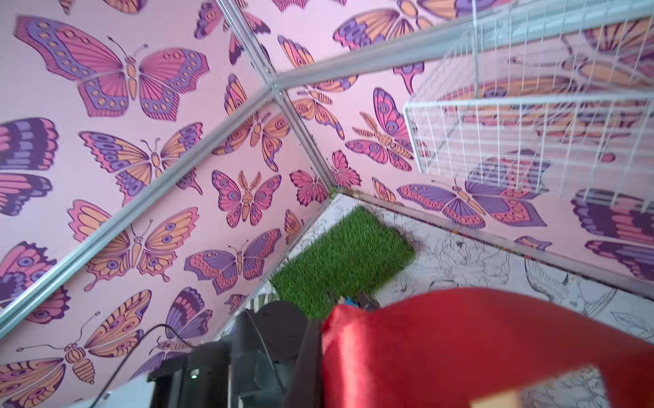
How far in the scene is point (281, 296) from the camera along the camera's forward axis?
2.020 feet

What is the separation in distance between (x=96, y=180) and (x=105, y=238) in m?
0.121

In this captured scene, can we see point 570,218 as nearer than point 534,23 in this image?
No

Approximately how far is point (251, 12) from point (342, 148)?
384 mm

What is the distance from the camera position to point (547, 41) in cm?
25.9

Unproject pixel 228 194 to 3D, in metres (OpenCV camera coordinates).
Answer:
(-0.271, -0.014, 0.670)

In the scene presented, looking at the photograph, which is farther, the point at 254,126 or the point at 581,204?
the point at 254,126

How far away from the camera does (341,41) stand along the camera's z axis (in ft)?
1.449

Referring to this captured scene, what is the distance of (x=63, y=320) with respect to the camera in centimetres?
51.2

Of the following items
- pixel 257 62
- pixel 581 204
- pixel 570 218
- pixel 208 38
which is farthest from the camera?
pixel 257 62

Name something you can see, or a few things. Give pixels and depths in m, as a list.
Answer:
- grass mat [340, 261]: 0.600 m

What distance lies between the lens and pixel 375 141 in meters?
0.575

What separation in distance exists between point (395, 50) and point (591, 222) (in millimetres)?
397

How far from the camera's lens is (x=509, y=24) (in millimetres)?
244

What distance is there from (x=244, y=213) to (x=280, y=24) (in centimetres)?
47.6

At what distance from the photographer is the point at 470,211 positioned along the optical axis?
20.33 inches

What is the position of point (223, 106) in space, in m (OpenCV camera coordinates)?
(-0.259, -0.231, 0.610)

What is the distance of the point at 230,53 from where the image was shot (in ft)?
1.946
